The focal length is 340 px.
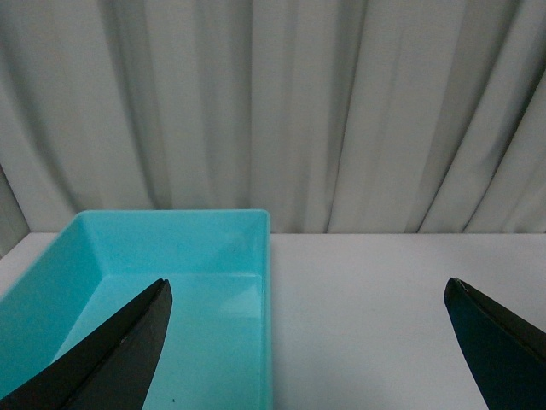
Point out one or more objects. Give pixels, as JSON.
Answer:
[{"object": "turquoise bin", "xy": [171, 248]}]

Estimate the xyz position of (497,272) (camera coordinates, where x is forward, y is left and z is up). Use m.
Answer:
(0.501, -0.334, -0.092)

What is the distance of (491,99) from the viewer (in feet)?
1.440

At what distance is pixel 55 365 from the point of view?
65mm

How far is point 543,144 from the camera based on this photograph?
0.474 metres

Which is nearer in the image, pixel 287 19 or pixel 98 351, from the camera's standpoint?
pixel 98 351

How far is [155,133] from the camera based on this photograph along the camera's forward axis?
0.465 metres

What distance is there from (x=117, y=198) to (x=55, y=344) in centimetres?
21.9

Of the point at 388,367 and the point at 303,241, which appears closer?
the point at 388,367

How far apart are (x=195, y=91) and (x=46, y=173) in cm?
25.3

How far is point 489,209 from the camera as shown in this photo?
21.83 inches

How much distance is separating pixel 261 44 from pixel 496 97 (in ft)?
1.022

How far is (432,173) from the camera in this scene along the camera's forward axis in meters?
0.520

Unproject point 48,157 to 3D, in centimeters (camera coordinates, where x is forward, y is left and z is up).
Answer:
(47.4, 31.5, 7.4)

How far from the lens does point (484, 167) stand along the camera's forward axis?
50.8 centimetres

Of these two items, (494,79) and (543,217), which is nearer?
(494,79)

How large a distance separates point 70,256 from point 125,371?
383mm

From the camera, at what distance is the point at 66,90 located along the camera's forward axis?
0.422 m
